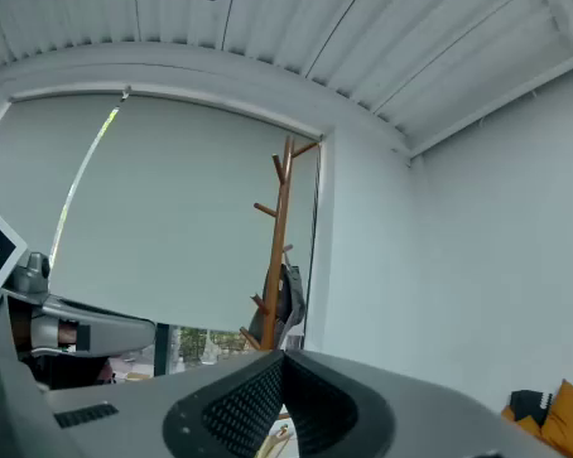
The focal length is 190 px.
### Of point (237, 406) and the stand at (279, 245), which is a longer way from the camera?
The stand at (279, 245)

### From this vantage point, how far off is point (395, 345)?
1.177 meters

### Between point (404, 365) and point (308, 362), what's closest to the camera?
Point (308, 362)

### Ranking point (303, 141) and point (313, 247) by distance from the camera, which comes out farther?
Point (303, 141)

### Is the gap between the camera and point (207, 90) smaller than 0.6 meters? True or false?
False

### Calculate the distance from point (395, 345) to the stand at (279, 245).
1.355 meters

